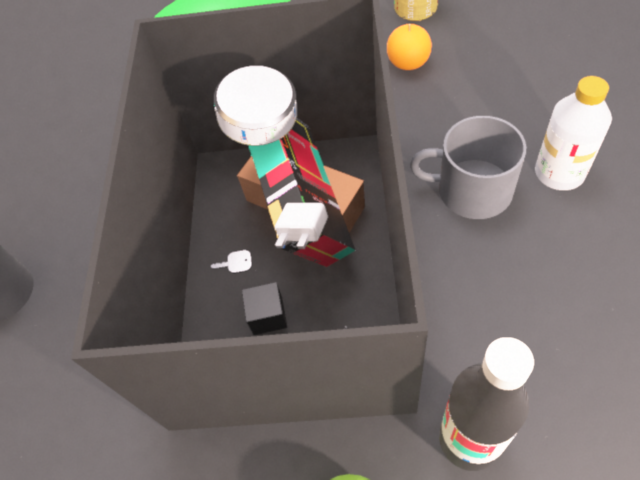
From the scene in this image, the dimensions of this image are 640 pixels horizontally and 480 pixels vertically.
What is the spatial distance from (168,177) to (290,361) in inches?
12.35

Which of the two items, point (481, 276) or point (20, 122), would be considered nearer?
point (481, 276)

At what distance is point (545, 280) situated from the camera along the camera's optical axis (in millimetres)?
657

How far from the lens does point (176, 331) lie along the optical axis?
649 mm

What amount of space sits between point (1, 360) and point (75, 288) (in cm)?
11.3

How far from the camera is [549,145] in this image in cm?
67.6

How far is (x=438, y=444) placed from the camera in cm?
57.9

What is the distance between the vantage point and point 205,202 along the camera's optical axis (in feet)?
2.498

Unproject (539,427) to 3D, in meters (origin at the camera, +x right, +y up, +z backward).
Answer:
(0.217, -0.185, -0.577)

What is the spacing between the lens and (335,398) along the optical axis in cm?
54.0

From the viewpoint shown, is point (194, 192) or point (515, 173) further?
point (194, 192)

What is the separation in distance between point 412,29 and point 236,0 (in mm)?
319

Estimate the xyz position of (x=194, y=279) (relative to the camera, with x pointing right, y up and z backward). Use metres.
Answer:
(-0.151, -0.048, -0.703)

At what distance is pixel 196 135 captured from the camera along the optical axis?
0.776 metres

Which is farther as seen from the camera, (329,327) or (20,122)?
(20,122)

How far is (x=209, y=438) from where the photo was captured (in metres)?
0.606

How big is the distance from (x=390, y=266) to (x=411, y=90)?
287 millimetres

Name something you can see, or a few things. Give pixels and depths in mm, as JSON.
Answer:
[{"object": "plug", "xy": [300, 223], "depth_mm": 542}]
